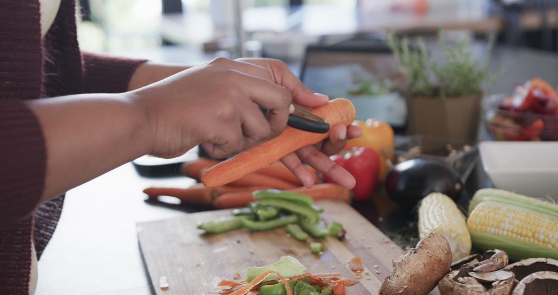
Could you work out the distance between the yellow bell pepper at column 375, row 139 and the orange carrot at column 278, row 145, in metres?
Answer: 0.379
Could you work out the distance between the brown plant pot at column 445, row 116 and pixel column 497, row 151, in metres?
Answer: 0.215
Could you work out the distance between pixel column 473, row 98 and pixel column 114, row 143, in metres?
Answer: 0.734
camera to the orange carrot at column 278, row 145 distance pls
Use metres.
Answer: 0.968
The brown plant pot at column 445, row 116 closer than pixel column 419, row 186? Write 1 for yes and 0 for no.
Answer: 0
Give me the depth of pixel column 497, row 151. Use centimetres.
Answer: 115.1
